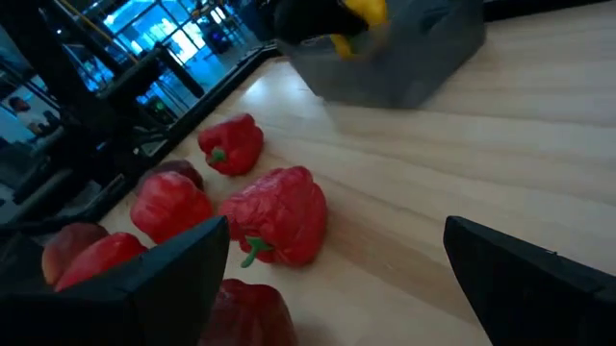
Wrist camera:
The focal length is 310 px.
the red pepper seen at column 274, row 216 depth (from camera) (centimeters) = 20
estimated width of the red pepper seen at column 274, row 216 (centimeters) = 7
